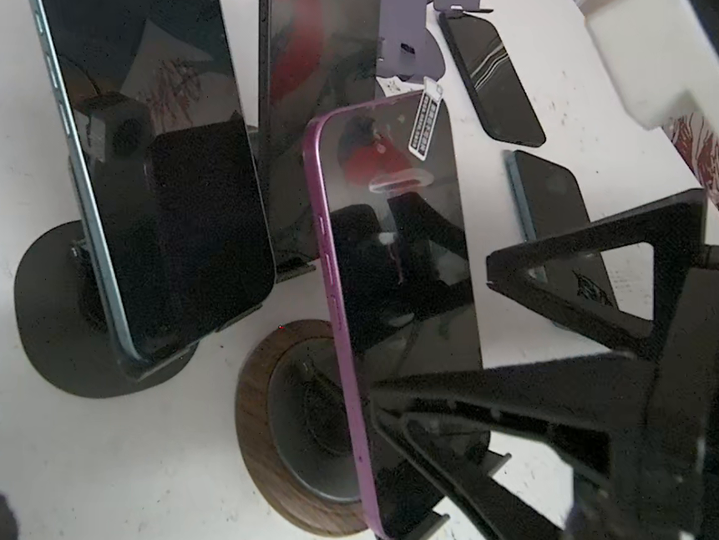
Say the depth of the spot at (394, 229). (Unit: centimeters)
20.4 cm.
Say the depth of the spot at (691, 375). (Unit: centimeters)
12.7 cm.
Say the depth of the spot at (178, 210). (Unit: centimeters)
19.8 cm.
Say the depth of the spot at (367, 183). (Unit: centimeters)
19.3 cm.
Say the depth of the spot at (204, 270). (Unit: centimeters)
20.9 cm.
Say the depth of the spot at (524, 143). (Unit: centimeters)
51.1 cm.
